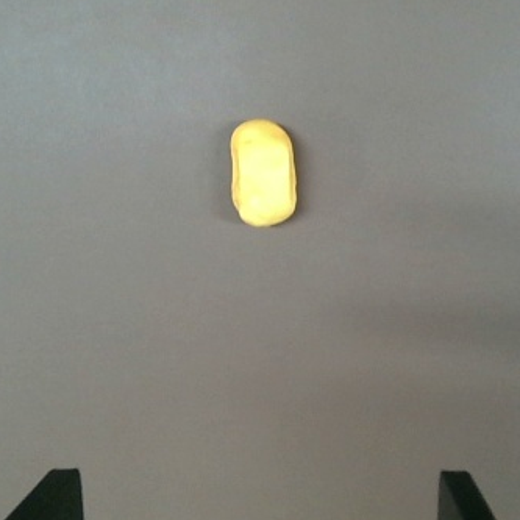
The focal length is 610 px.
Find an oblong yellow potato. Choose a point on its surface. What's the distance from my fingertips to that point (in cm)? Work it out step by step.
Where the fingertips would meet: pixel (261, 510), depth ≈ 16.4 cm
Oblong yellow potato: pixel (261, 150), depth ≈ 50.0 cm
Forward = object depth - fingertip depth = 50.0 - 16.4 = 33.6 cm
Right of the fingertips ≈ -2.1 cm
Down from the fingertips ≈ -17.0 cm
Distance = sqrt(forward^2 + right^2 + down^2) = sqrt(33.6^2 + (-2.1)^2 + (-17.0)^2) = 37.7 cm
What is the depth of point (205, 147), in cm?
55.4
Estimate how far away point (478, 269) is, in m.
0.57
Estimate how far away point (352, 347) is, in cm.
59.2
